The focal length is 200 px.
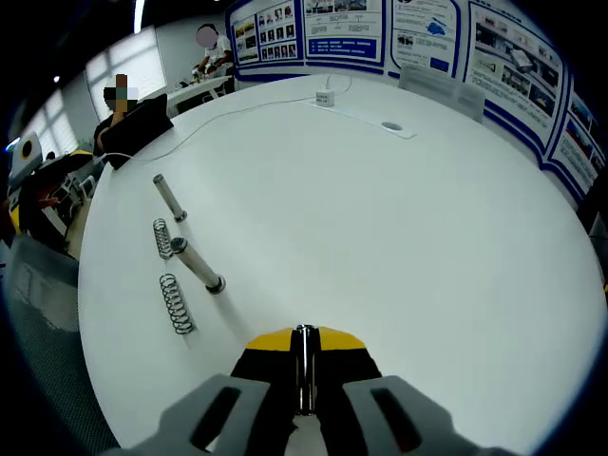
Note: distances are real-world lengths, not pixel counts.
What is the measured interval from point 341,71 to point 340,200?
8.346 feet

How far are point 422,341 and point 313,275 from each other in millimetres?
96

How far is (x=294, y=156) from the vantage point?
25.0cm

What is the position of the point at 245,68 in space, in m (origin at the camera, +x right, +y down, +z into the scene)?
(-1.247, -3.383, 2.870)

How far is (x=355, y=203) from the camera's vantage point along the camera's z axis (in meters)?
0.19

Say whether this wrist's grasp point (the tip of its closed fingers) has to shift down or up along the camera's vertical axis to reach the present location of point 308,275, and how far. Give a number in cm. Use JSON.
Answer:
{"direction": "up", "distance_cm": 3.2}

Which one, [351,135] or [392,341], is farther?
[351,135]

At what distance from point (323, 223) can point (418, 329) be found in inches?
4.63

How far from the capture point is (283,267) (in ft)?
0.50

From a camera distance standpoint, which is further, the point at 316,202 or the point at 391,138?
the point at 391,138

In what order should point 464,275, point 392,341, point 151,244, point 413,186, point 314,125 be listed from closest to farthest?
point 392,341
point 464,275
point 151,244
point 413,186
point 314,125

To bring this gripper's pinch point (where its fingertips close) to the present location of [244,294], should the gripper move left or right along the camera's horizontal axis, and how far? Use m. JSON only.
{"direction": "left", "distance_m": 0.050}

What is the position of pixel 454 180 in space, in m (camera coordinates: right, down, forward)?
(0.207, -0.078, 0.218)

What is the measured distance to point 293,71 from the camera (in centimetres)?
226.8

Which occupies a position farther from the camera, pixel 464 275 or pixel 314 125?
pixel 314 125

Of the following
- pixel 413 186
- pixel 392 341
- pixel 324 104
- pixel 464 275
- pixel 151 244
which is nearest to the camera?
pixel 392 341

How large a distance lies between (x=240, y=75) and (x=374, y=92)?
4245mm

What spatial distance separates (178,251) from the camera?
0.10 m

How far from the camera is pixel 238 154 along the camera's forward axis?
0.870ft

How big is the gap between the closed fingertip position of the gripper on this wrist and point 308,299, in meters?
0.02

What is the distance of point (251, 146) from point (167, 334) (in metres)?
0.27

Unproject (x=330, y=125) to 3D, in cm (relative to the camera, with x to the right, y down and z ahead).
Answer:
(4.0, -19.3, 31.4)

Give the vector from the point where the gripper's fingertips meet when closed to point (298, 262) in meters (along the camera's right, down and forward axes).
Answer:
(-0.010, -0.041, 0.029)

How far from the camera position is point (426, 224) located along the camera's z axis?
6.74 inches

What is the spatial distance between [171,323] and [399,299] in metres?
0.18

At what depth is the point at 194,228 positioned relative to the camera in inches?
7.13

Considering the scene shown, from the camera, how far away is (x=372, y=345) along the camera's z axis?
0.11 metres
